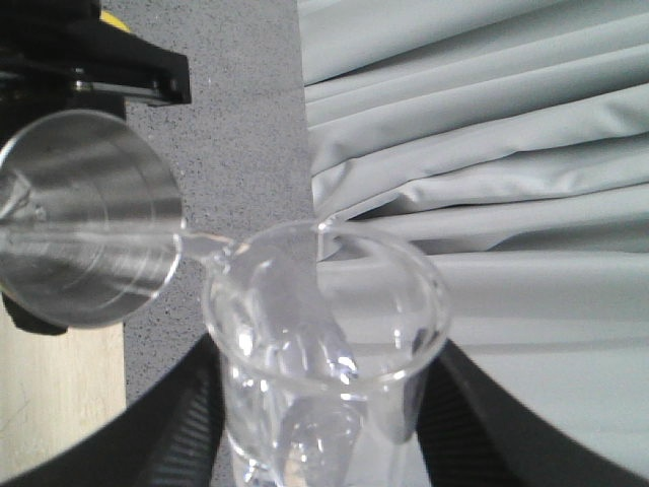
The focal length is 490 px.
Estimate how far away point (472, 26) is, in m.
0.566
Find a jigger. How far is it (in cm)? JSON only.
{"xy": [79, 172], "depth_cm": 11.4}
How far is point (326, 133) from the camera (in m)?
0.625
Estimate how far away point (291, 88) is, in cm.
61.2
